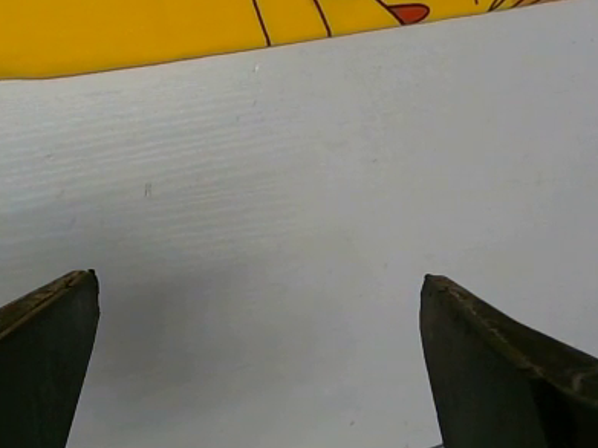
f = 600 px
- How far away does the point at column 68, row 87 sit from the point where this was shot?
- 10.8 inches
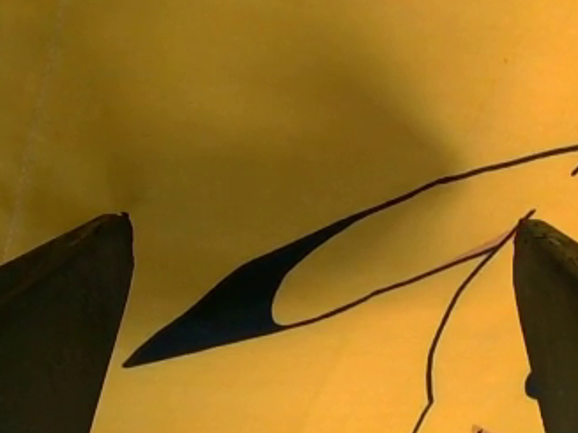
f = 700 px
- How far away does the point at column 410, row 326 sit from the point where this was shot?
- 8.1 inches
